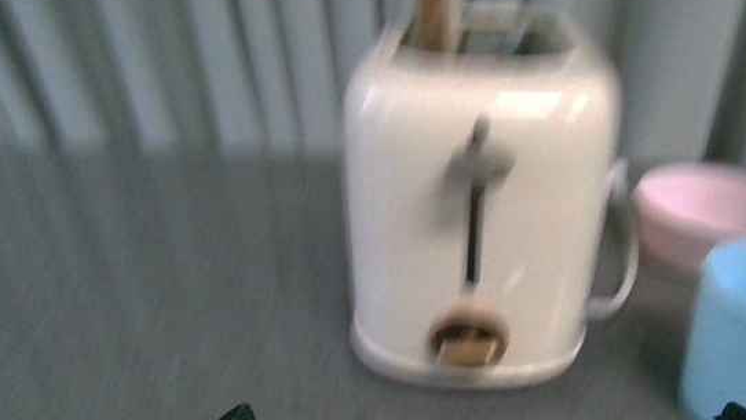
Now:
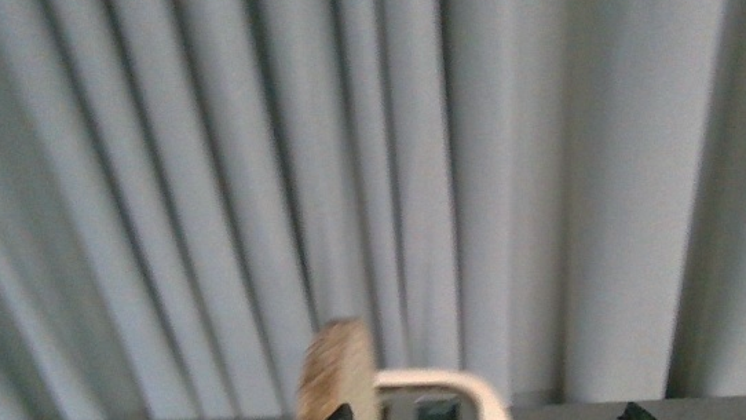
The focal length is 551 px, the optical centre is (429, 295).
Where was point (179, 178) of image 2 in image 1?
out of view
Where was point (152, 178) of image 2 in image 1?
out of view
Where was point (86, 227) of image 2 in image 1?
out of view
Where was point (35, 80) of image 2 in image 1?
out of view
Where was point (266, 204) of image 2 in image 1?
out of view
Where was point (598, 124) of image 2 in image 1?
out of view
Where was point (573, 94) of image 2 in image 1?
out of view
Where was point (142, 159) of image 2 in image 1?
out of view
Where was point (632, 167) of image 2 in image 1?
out of view
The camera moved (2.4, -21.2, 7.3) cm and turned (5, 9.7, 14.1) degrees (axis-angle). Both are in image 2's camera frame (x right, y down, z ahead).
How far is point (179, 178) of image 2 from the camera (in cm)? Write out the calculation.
In image 1: out of view, so can't triangulate
Estimated depth ~ 43.5 cm
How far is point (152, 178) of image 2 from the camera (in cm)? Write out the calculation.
In image 1: out of view, so can't triangulate
Estimated depth ~ 43.3 cm
